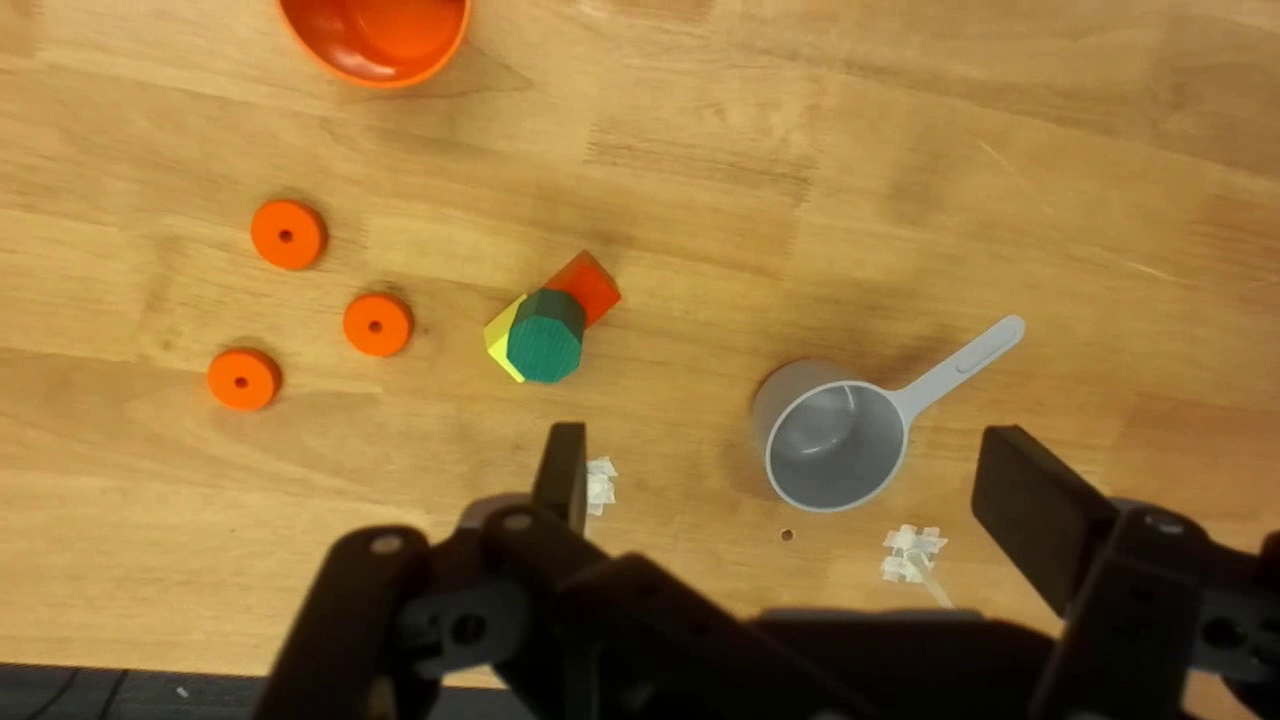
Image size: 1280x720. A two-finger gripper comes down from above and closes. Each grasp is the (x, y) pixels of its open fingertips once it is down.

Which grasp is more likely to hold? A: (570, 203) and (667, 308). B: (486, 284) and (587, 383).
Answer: B

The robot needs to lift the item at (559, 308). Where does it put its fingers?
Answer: [[525, 276], [595, 355]]

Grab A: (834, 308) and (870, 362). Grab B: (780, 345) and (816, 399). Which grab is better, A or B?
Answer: B

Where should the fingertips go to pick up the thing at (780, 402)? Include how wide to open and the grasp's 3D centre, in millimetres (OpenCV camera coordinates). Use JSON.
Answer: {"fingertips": [[755, 352], [804, 415]], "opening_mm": 54, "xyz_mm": [83, 12, 443]}

